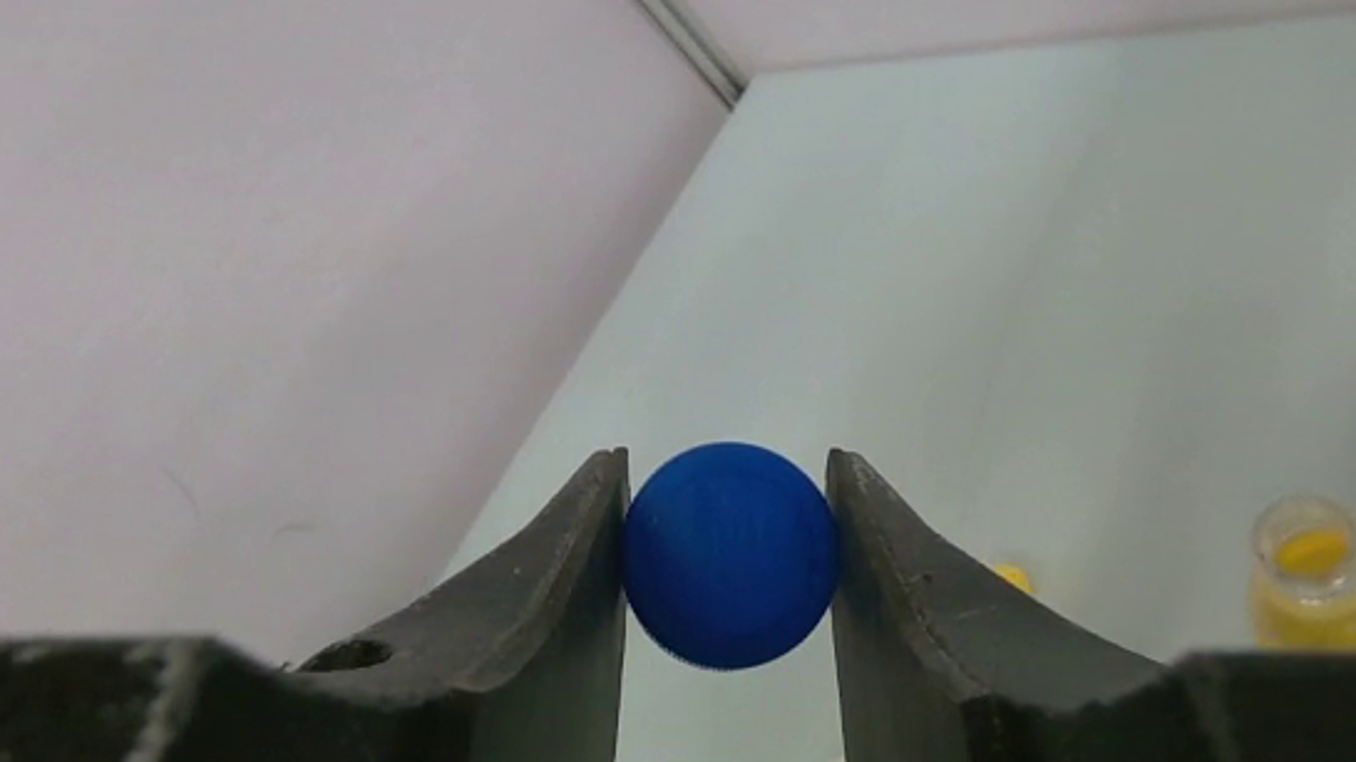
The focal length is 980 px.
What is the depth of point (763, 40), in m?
0.962
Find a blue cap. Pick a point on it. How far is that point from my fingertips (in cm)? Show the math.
Where the fingertips would meet: at (730, 471), depth ≈ 14.9 cm
Blue cap: at (731, 534), depth ≈ 12.4 cm
Forward = object depth − fingertip depth = 12.4 − 14.9 = -2.5 cm
Right of the fingertips ≈ 0.0 cm
Down from the fingertips ≈ 0.5 cm
Total distance = √(forward² + right² + down²) = √((-2.5)² + 0.0² + 0.5²) = 2.5 cm
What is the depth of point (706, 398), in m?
0.775
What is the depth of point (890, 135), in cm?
81.6
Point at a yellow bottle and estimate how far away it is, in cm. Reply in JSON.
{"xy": [1342, 584], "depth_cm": 24.6}
